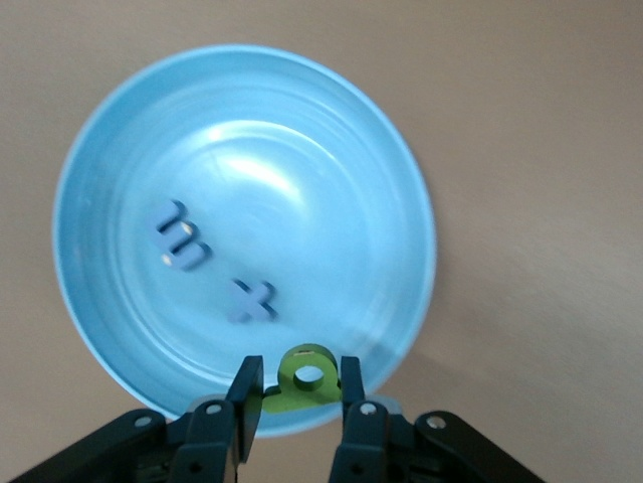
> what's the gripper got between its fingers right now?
it's holding a green letter-like piece with a round hole in it.
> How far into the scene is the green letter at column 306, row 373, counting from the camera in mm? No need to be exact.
161
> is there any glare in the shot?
yes, there's a bright patch of light reflecting off the inside of the blue dish.
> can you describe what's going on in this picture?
a round light blue plate or shallow bowl sits on a plain tan surface, with two darker blue letter-shaped pieces inside it. a black two-fingered gripper reaches in from the bottom with a green piece between its fingertips.
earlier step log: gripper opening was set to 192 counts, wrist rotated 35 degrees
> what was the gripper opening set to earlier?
it was set to 192 counts.
